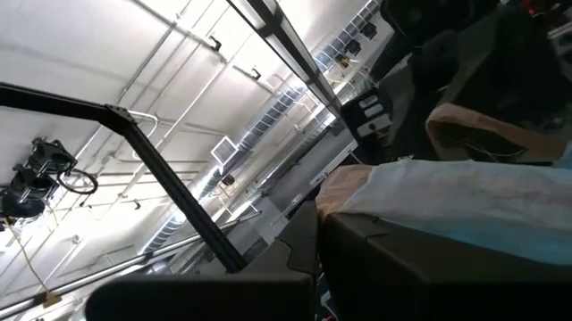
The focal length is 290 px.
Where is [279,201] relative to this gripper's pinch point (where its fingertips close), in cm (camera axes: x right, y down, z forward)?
(-14.9, 67.6, 505.5)

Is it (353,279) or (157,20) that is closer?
(353,279)

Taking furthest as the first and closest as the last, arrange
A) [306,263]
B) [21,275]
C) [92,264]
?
1. [92,264]
2. [21,275]
3. [306,263]

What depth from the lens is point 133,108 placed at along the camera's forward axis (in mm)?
2737

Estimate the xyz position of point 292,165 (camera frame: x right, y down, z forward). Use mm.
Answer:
(105, 59, 5338)

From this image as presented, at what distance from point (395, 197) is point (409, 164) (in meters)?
0.01

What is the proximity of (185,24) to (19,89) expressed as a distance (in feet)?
7.20

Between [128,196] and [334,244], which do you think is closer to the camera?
[334,244]

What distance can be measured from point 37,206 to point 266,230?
3.28m

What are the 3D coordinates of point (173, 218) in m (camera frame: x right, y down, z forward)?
(-1.782, 0.894, 4.531)

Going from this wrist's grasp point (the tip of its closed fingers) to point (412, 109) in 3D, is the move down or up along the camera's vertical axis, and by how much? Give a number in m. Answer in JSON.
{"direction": "up", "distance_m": 0.050}

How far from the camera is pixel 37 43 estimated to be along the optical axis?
1809mm

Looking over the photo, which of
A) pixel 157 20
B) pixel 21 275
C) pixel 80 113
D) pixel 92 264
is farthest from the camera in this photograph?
pixel 92 264

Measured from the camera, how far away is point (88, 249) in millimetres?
3877

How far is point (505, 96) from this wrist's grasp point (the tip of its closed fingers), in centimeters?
12.1

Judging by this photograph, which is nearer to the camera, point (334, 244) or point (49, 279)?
point (334, 244)

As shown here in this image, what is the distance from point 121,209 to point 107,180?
70.4cm

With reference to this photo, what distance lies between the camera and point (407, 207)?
0.08 metres

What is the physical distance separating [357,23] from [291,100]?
1355 mm

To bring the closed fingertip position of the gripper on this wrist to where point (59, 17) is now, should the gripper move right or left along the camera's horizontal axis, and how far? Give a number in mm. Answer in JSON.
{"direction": "left", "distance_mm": 1434}

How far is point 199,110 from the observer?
3.44 metres

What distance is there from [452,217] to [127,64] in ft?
9.13

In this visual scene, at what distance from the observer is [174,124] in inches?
128.78

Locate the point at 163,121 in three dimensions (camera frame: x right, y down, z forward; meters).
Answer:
(-1.354, -0.443, 3.143)

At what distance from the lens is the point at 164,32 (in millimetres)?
2367

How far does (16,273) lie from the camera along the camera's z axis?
3.25 metres

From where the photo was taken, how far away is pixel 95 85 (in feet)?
7.52
